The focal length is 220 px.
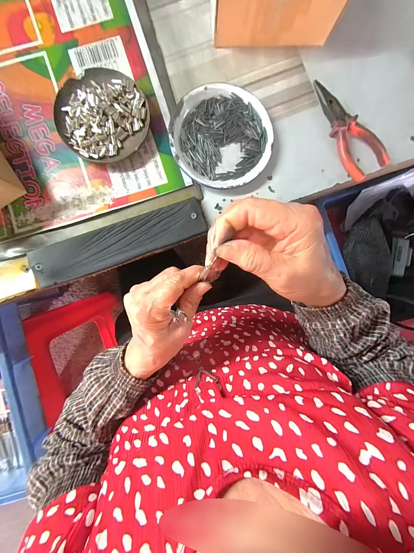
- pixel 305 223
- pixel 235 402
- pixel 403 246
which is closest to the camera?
pixel 305 223

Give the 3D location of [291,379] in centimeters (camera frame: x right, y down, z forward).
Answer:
(8.6, 10.5, 22.2)

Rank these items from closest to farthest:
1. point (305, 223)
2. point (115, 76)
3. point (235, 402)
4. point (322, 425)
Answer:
point (305, 223) < point (322, 425) < point (235, 402) < point (115, 76)

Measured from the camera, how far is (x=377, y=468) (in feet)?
0.491

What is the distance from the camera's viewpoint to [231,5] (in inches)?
9.91

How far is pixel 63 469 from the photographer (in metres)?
0.245

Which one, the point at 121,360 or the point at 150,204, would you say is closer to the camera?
the point at 121,360

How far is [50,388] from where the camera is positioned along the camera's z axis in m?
0.474

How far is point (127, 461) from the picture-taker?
0.661 ft

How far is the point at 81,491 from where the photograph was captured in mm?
218

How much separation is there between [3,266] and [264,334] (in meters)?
0.358

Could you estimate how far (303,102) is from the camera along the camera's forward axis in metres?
0.305

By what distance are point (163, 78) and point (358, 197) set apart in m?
0.385

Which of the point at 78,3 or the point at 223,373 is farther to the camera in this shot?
the point at 78,3

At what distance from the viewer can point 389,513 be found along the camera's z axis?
0.433 feet

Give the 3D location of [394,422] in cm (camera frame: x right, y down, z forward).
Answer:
(15.6, 12.1, 18.1)

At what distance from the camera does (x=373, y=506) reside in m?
0.136

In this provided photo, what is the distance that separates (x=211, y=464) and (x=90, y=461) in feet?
0.541

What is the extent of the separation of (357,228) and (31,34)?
564 mm

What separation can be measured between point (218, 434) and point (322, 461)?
0.276 feet

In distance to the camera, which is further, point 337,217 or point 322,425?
point 337,217

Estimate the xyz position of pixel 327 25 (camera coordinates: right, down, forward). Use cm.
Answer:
(15.6, -32.3, 27.9)

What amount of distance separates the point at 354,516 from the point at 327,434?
43 millimetres
